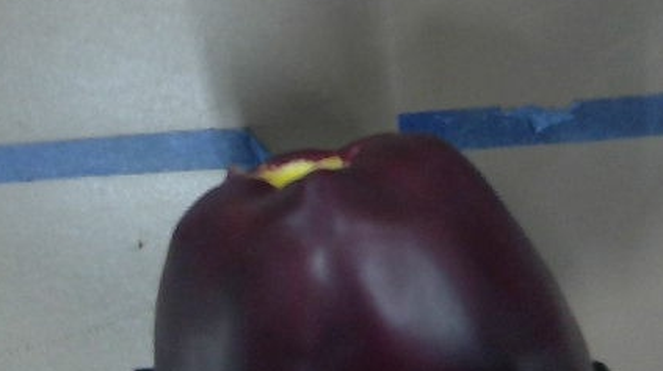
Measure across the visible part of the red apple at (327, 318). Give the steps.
Physical size ~ 9.1 cm
Endpoints: (155, 318), (572, 318)
Apparent size = 572 - 155 = 417 px
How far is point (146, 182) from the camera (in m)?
0.172
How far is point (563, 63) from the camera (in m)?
0.153
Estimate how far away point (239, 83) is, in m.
0.160
